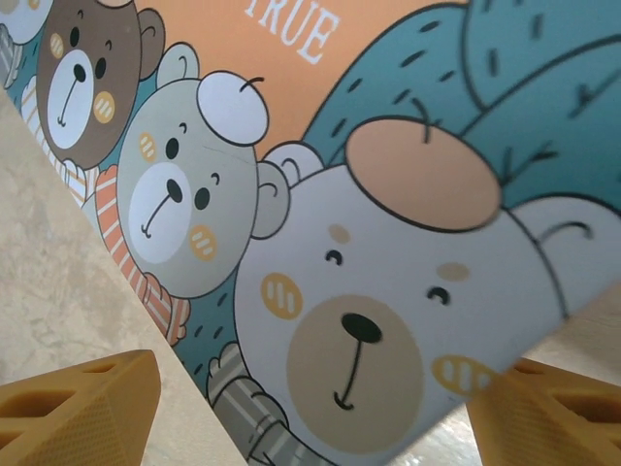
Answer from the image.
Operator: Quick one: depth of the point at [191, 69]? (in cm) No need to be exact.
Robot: 7 cm
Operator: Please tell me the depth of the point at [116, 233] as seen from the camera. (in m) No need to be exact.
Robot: 0.09 m
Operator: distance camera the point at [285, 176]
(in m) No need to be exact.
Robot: 0.06 m
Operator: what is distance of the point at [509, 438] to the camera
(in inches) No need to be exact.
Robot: 3 in
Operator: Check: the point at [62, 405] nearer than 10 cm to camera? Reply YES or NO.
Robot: YES
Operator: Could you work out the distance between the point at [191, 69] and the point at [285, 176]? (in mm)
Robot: 32 mm
